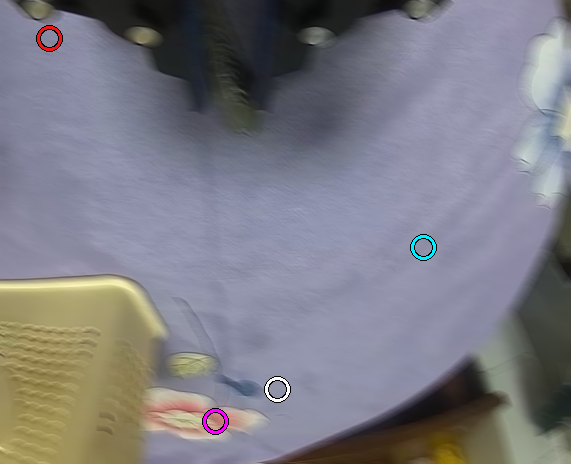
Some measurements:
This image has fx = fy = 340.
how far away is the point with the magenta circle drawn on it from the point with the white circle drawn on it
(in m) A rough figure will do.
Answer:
0.11 m
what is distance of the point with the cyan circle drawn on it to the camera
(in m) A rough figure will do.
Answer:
0.19 m
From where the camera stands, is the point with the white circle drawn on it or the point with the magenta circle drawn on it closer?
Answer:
The point with the white circle drawn on it
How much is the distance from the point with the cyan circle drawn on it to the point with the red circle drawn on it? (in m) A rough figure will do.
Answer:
0.21 m
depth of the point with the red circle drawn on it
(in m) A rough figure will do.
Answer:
0.09 m
